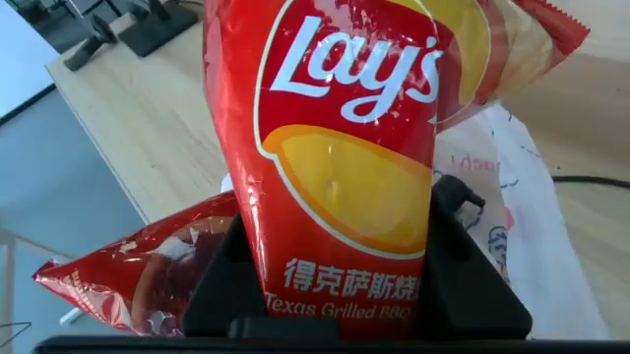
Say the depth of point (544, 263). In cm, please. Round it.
19 cm
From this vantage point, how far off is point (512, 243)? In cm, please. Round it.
21 cm
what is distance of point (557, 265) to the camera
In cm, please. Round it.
19 cm
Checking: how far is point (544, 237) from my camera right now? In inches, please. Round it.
8 in
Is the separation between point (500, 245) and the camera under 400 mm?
Yes
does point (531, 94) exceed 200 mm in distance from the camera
Yes
